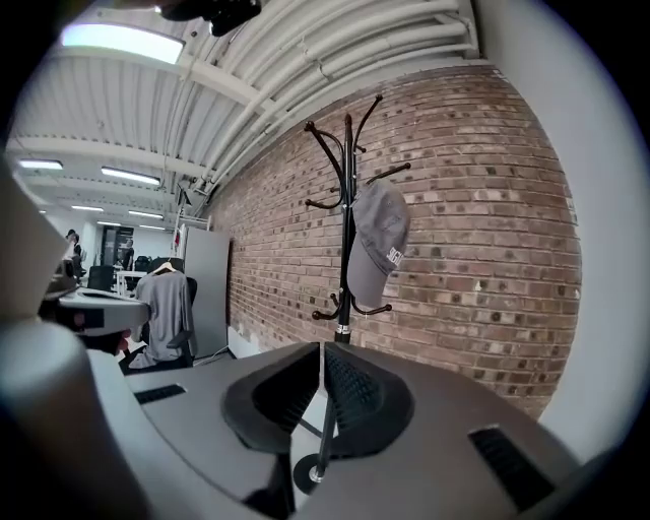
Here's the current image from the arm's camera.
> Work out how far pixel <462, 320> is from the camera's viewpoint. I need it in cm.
46.8
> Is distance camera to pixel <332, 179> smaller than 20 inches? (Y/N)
N
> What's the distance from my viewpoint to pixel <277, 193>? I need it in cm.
125.5
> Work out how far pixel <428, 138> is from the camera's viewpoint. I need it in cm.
55.7
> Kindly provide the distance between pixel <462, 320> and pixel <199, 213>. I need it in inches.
211.7
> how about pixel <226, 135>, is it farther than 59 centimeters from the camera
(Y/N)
Y
